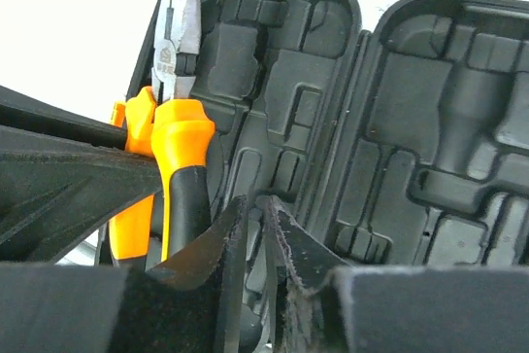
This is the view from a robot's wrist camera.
Prompt: Of the two sideways gaps around the case at (408,139), is the gap to the left border the smaller one?
Response: No

Prompt: If the robot was trying to centre the pliers at (171,129), did its aim overshoot to the right?
Response: Yes

Prompt: Would the case at (408,139) appear on the right or left if this photo were shown mirrored?
Response: Left

